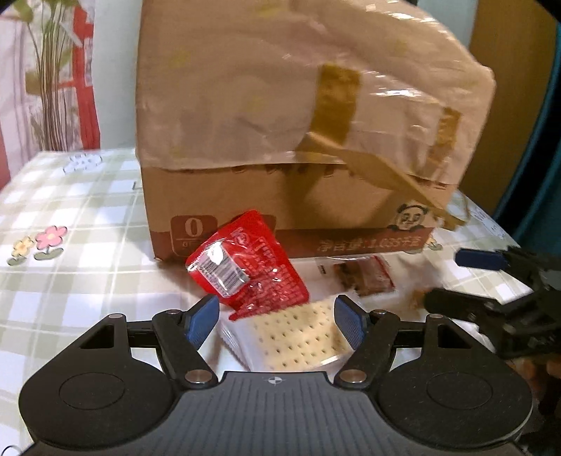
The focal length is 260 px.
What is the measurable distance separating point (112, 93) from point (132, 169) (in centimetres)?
79.7

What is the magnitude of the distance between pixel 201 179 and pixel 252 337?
0.341ft

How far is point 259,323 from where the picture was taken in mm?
160

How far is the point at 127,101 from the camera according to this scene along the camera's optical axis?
2.838 feet

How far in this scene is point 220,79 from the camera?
122mm

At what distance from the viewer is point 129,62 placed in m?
0.76

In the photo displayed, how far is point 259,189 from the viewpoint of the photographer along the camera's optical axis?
177mm

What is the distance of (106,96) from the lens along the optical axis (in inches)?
29.85

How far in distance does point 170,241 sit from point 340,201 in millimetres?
134

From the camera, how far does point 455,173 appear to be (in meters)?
0.21

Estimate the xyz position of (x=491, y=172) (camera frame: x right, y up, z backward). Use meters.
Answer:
(0.685, 0.208, -0.602)

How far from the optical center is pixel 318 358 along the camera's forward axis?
15.0 centimetres

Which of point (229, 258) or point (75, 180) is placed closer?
point (229, 258)

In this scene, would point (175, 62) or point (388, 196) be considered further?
point (388, 196)

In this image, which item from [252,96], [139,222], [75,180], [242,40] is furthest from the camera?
[75,180]

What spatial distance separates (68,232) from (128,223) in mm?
70

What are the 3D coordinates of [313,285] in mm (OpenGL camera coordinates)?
(32, -40, -217)

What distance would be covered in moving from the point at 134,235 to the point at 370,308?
8.78 inches

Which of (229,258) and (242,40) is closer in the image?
(242,40)

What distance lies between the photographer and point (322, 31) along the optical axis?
0.11 m

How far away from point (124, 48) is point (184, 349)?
1.15m

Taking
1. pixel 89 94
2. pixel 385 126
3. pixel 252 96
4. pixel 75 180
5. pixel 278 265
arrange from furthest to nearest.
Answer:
pixel 89 94 > pixel 75 180 > pixel 278 265 > pixel 385 126 > pixel 252 96

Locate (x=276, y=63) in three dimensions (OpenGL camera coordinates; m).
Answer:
(0.001, 0.095, -0.121)
